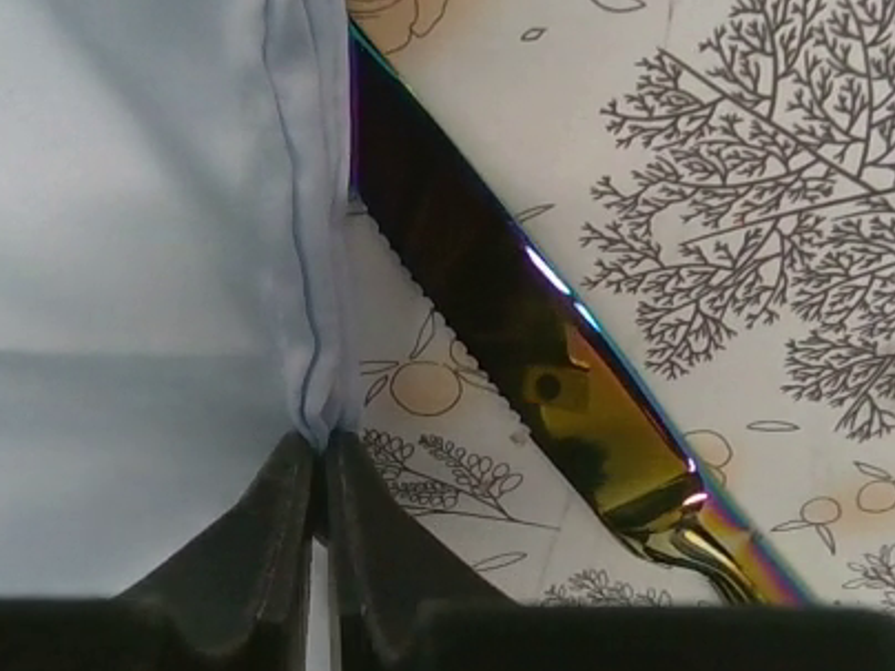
Relative to the camera, the iridescent knife at pixel (506, 335) sits at a depth of 0.137m.
Lining my fingers up with the iridescent knife at pixel (506, 335) takes a sideways move of 0.029m right.
